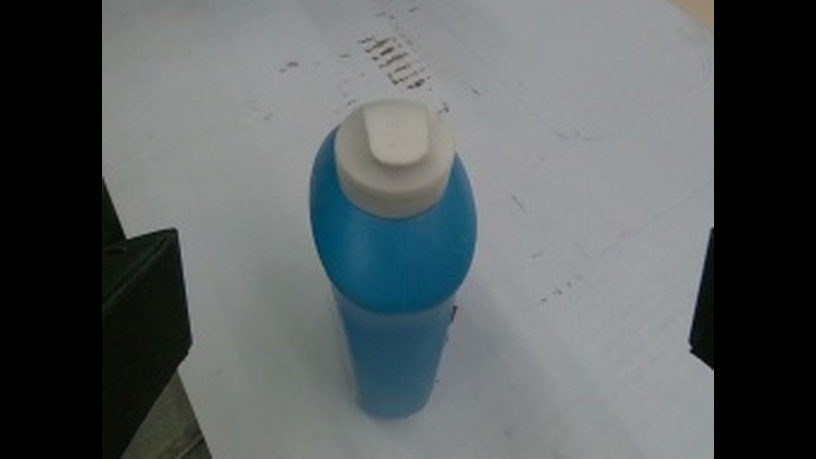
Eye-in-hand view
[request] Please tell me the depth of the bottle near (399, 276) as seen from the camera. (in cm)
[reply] about 14.6 cm
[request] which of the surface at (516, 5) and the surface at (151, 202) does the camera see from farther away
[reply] the surface at (516, 5)
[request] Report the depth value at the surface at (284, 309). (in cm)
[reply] about 31.2 cm
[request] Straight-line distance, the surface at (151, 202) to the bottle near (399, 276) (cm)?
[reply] about 26.6 cm
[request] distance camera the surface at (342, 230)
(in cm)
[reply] about 14.6 cm
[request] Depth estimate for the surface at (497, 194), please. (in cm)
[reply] about 36.2 cm
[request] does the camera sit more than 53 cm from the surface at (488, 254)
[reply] no
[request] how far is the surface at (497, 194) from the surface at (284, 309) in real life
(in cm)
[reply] about 16.2 cm
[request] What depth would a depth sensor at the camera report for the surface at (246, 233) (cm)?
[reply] about 33.7 cm
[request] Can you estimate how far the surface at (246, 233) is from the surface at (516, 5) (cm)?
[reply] about 31.9 cm
